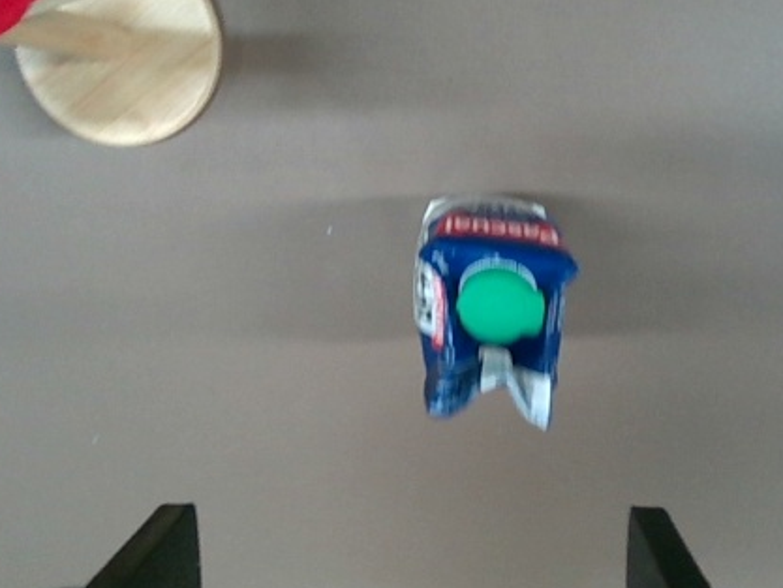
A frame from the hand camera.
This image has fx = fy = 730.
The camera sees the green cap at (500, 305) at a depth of 29.9 cm.
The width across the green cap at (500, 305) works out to 3.6 cm.
